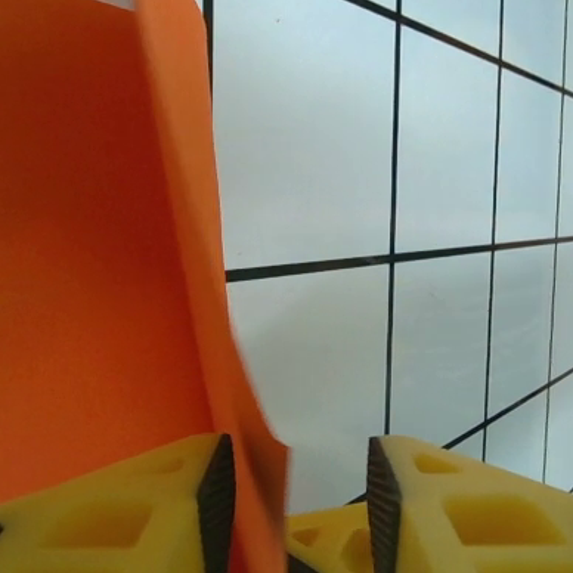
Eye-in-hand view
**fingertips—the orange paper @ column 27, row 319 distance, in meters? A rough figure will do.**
0.08 meters

